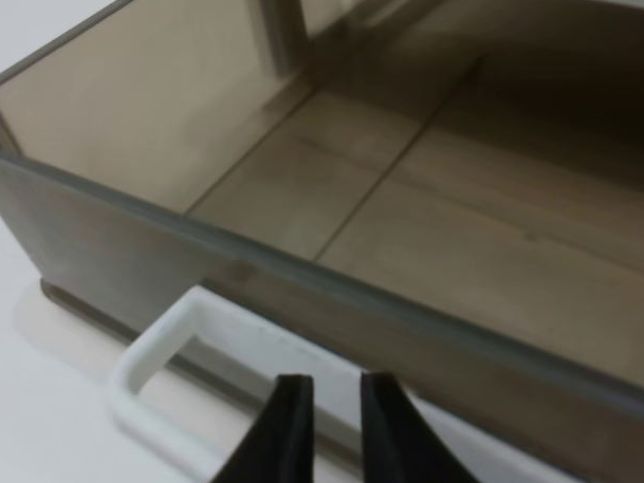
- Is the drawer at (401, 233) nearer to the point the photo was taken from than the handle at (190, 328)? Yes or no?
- No.
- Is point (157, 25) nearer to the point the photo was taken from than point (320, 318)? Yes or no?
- No.
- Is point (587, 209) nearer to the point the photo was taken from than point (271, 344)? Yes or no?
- No.
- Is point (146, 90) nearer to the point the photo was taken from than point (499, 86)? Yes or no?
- Yes.
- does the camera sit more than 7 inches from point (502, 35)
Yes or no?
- Yes.
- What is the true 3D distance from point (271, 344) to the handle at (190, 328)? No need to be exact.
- 1 inch.
